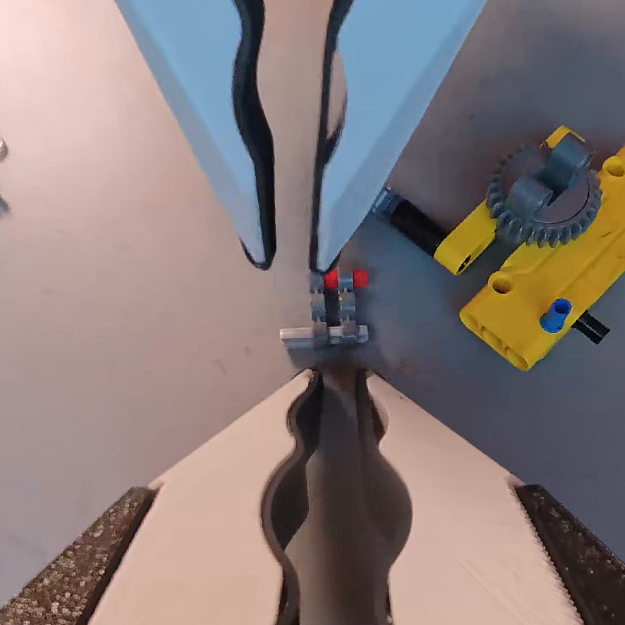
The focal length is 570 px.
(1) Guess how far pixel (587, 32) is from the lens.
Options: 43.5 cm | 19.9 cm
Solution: 19.9 cm
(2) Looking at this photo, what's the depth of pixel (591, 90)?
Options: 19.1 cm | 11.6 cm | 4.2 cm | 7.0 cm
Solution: 19.1 cm
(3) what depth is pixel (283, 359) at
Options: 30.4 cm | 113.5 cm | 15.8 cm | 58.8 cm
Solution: 15.8 cm
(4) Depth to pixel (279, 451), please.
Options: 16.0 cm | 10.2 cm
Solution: 10.2 cm
